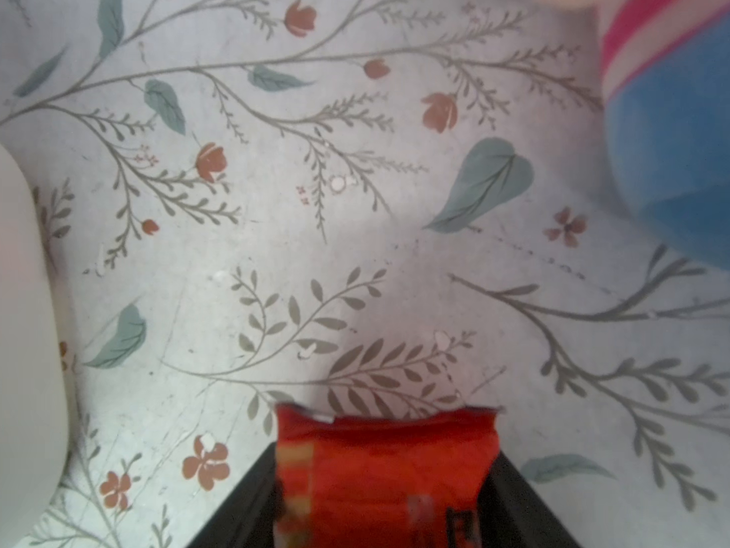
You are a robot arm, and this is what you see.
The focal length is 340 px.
What depth does the camera see the spot at pixel [690, 344] at?
A) 33 mm
B) 53 mm
C) 86 mm
C
Length of the straight line joining the spot at pixel [196, 12] and the spot at pixel [223, 491]?
A) 80 mm
B) 153 mm
B
For this image, determine the depth of the spot at pixel [223, 491].
A) 113 mm
B) 363 mm
C) 203 mm
D) 63 mm
A
Which of these is closer to the viewer: the spot at pixel [387, 135] or the spot at pixel [42, 178]?
A) the spot at pixel [387, 135]
B) the spot at pixel [42, 178]
A
How much distance separates the camera from the spot at pixel [196, 12]?
A) 120 mm
B) 199 mm
A
Tell me the distance between the camera and the spot at pixel [234, 195].
A) 73 mm
B) 115 mm
B
What distance is the spot at pixel [190, 434] from the camera at?
A) 75 mm
B) 116 mm
B
